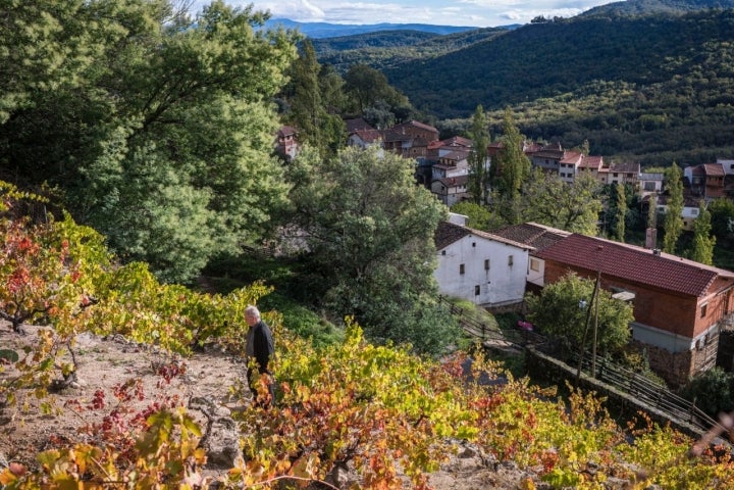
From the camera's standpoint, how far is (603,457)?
8.03m

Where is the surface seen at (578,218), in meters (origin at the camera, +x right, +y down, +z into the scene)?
(14.81, -1.82, 41.56)

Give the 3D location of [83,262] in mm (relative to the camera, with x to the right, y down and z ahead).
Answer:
(-4259, 268, 8906)

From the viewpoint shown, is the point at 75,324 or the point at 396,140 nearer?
the point at 75,324

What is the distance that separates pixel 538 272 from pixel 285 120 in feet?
95.2

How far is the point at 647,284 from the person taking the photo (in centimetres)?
2603

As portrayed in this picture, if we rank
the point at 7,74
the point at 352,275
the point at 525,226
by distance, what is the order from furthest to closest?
the point at 525,226
the point at 352,275
the point at 7,74

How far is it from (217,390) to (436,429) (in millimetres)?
3607

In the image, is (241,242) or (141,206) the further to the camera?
(241,242)

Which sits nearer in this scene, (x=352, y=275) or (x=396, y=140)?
(x=352, y=275)

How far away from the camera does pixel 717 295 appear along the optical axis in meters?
26.4

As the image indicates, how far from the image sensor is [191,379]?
317 inches

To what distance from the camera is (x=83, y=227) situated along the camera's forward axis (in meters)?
11.3

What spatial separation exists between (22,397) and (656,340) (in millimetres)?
25732

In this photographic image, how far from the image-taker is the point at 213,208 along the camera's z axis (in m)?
17.6

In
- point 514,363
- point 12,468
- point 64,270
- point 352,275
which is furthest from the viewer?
point 514,363

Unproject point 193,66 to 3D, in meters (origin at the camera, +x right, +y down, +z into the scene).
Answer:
(-4.71, -4.82, 16.09)

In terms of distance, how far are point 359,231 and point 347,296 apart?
2.03 m

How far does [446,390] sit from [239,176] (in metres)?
11.6

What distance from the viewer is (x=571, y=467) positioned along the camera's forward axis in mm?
6668

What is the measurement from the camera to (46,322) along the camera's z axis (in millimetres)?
8406

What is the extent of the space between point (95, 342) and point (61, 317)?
9.24 feet

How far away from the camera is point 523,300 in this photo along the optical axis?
104 ft
